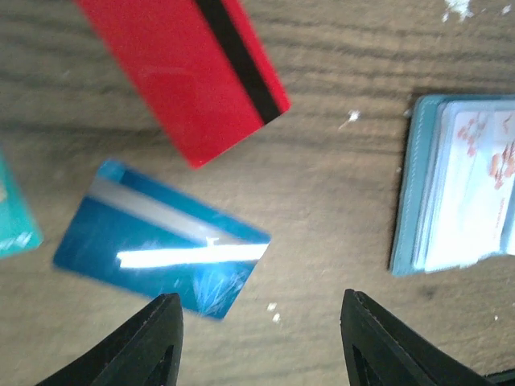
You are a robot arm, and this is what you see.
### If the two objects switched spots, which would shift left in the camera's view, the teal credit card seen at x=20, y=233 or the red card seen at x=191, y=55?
the red card

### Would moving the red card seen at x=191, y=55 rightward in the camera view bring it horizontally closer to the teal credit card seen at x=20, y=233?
no

